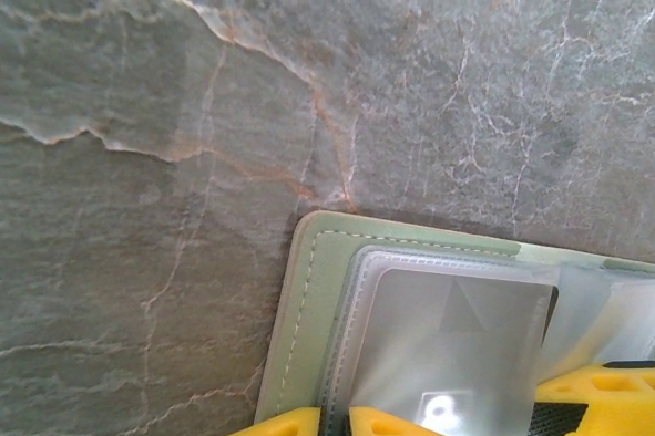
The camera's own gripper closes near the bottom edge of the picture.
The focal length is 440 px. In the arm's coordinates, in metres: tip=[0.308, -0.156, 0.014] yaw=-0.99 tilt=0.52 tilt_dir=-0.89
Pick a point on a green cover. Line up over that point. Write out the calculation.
Green cover: pixel (298, 321)
Where the gripper would land: (333, 427)
Gap right in the picture ≈ -0.005 m
Gap up in the picture ≈ 0.026 m
Picture right, in the arm's axes = (cos(yaw), sin(yaw)) = (cos(-0.99), sin(-0.99)) = (0.549, -0.836)
Picture up, in the arm's axes = (-sin(yaw), cos(yaw)) = (0.836, 0.549)
Move = gap right × picture right + gap up × picture up = -0.005 × (0.549, -0.836) + 0.026 × (0.836, 0.549) = (0.019, 0.018) m
Target = tip + move = (0.308, -0.156) + (0.019, 0.018) = (0.327, -0.138) m
Length of the move = √(0.019² + 0.018²) = 0.026 m
Lined up before moving (within 0.02 m)? 0.026 ≥ 0.02, so no
